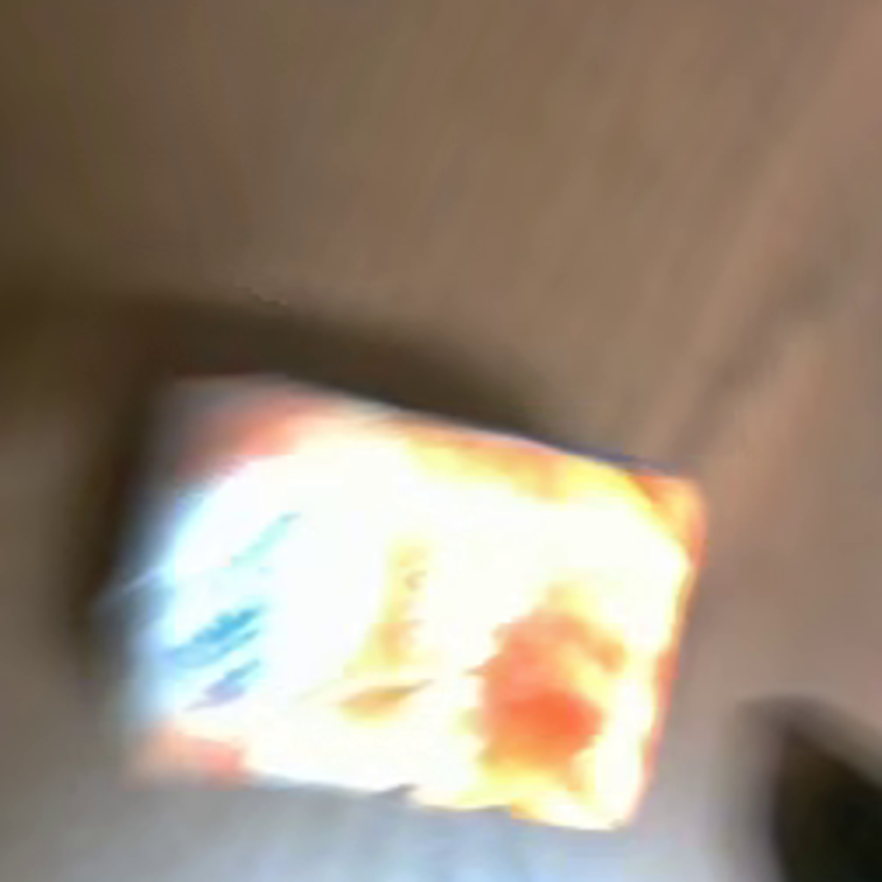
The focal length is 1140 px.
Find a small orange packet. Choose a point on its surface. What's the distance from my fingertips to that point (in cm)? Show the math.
Where the fingertips would meet: pixel (274, 824), depth ~ 9.5 cm
Small orange packet: pixel (400, 593), depth ~ 15.8 cm
Forward = object depth - fingertip depth = 15.8 - 9.5 = 6.3 cm
Right of the fingertips ~ 1.7 cm
Down from the fingertips ~ -0.9 cm
Total distance = sqrt(forward**2 + right**2 + down**2) = sqrt(6.3**2 + 1.7**2 + (-0.9)**2) = 6.6 cm
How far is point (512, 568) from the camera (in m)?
0.17
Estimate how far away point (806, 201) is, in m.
0.21
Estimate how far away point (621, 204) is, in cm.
19.9
